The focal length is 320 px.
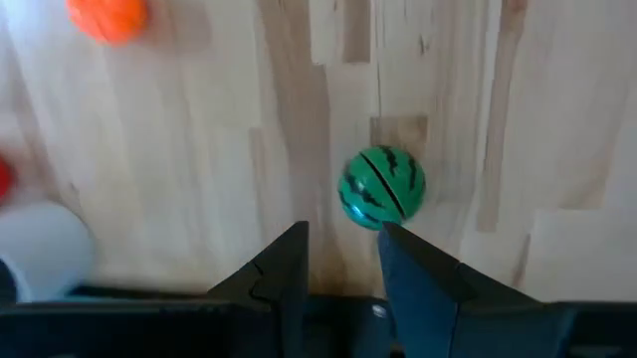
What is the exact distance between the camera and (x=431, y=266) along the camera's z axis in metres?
0.073

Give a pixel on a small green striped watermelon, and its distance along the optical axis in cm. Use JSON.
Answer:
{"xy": [383, 187], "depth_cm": 21.4}

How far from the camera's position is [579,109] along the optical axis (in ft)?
0.749

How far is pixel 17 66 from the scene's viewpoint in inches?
11.11

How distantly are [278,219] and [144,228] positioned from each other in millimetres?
140

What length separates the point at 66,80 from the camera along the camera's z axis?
11.02 inches

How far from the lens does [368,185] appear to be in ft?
0.712

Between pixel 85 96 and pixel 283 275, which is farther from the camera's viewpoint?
pixel 85 96

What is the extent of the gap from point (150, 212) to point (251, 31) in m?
0.195

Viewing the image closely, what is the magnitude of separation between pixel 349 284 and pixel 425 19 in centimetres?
23.0

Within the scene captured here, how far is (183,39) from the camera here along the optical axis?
25.3 centimetres

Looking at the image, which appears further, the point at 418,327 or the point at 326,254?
the point at 326,254

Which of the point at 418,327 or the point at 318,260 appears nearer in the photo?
the point at 418,327

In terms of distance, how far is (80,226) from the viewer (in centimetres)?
32.7

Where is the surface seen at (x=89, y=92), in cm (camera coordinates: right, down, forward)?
(-20.4, -7.9, 28.0)

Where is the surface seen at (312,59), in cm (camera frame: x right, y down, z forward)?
(-0.7, -9.4, 24.4)

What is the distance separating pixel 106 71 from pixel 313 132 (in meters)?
0.185

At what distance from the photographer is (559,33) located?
215mm
